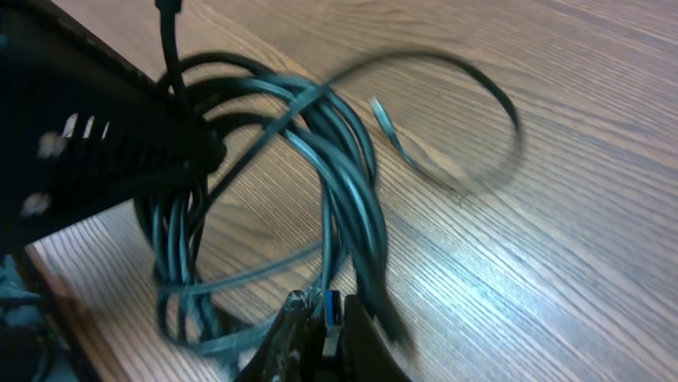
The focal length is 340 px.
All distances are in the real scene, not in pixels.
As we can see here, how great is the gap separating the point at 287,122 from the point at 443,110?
0.810 feet

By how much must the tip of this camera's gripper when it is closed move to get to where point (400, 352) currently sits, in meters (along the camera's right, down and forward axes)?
(0.052, 0.096, 0.179)

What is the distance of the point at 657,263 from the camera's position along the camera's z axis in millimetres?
258

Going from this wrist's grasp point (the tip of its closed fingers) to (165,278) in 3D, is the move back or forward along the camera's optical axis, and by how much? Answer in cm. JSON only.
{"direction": "forward", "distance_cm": 5.6}

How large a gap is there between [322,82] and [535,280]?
281 mm

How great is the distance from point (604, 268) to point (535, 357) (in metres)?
0.087

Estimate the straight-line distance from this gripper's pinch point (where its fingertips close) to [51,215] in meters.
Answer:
0.090

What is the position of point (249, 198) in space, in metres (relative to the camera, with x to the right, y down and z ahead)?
(-0.089, 0.010, 0.352)

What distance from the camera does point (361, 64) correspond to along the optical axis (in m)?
0.381

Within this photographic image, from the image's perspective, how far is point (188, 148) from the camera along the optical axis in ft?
0.416

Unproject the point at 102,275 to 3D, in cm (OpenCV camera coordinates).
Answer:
(-24.6, 9.0, 35.9)

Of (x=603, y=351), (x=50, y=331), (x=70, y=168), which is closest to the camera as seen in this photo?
(x=70, y=168)

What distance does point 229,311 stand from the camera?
12.46 inches

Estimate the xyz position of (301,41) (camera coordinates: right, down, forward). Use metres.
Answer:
(-0.042, -0.177, 0.412)

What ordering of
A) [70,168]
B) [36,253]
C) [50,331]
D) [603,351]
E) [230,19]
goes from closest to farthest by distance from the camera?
[70,168]
[603,351]
[50,331]
[36,253]
[230,19]

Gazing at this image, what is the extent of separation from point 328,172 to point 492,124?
0.251 metres

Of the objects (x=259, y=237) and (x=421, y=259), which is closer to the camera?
(x=421, y=259)

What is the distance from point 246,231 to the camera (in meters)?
0.340

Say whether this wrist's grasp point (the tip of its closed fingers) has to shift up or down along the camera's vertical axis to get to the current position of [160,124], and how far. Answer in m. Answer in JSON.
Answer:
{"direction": "up", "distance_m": 0.056}

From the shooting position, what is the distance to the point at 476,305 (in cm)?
27.4

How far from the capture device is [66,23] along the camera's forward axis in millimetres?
98

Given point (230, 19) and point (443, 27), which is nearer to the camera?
point (443, 27)

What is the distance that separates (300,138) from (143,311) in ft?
0.987

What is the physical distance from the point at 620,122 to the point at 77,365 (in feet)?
1.759

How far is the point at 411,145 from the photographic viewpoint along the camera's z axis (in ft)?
1.097

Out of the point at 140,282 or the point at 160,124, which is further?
the point at 140,282

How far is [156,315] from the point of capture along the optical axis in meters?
0.330
